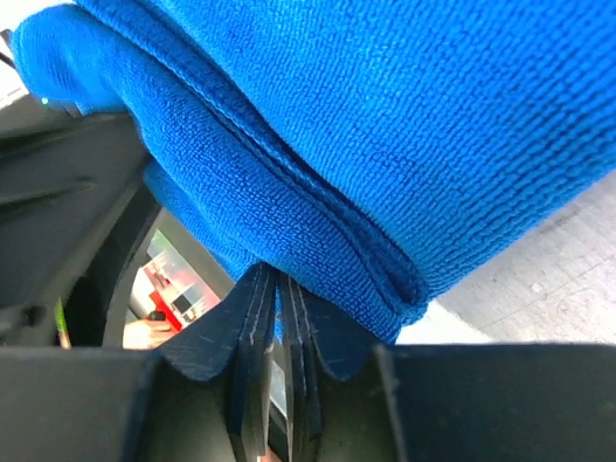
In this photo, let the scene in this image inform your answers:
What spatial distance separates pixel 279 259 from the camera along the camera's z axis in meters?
0.116

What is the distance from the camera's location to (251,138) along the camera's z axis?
0.390ft

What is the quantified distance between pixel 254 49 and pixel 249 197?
0.035 m

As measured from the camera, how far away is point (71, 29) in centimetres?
13.3

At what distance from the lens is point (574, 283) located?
8.9 cm

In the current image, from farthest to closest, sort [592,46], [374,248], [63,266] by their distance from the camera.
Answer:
[63,266], [374,248], [592,46]

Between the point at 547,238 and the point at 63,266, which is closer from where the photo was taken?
the point at 547,238

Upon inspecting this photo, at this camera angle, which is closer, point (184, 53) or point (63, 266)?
point (184, 53)

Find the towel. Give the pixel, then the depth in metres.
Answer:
[375,83], 0.086 metres

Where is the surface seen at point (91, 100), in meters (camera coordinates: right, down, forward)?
(-0.074, -0.045, 0.150)

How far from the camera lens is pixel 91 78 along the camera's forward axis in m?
0.139

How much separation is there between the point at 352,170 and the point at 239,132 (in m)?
0.035

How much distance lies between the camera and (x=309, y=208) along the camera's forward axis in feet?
0.372

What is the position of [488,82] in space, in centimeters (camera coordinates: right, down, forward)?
(2.8, -2.3, 7.1)

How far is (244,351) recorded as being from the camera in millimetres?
80

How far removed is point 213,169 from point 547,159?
0.078m

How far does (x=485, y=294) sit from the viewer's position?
113 mm
